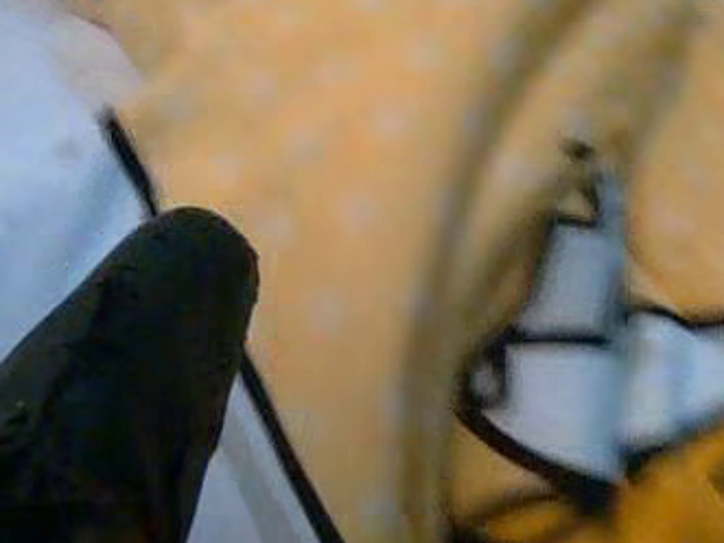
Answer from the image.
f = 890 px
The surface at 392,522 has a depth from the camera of 22.2cm.
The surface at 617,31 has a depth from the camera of 28.4cm.
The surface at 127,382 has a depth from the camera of 7.3cm.
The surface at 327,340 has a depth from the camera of 22.3cm.
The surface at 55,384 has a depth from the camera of 6.8cm.
